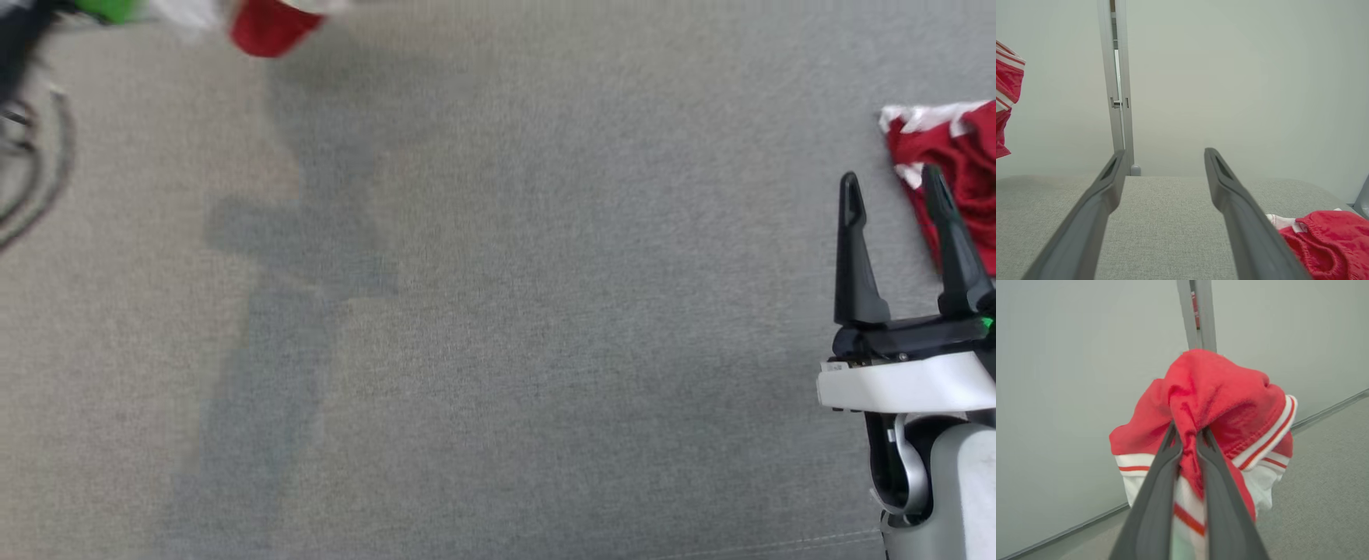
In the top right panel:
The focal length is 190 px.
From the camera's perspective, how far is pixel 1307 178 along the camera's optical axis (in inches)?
31.01

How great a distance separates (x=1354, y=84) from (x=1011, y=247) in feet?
3.152

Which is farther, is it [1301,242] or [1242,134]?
[1242,134]

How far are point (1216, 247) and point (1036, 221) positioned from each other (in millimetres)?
284

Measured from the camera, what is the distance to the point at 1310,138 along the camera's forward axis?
0.729 metres

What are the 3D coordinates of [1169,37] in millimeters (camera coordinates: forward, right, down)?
(583, -39, -314)

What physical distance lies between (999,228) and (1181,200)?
11.96 inches

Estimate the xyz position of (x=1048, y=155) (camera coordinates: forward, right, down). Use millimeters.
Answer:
(698, -526, 63)

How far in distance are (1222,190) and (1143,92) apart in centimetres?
60.0

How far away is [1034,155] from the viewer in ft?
2.275

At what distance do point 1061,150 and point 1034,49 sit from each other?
36.5 cm

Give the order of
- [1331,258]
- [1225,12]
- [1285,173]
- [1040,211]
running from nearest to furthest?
[1331,258] → [1040,211] → [1225,12] → [1285,173]

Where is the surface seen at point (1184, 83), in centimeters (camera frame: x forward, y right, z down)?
(63.6, 0.4, -18.5)

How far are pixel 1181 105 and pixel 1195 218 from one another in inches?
16.56

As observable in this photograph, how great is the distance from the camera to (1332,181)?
0.800m

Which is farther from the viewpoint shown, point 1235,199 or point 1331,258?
point 1331,258

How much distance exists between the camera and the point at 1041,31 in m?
0.543

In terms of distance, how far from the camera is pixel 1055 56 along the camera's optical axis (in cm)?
57.3

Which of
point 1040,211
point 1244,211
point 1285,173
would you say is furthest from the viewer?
point 1285,173

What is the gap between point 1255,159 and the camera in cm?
74.9

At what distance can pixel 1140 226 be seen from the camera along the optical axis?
294mm

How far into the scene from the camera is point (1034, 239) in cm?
25.0
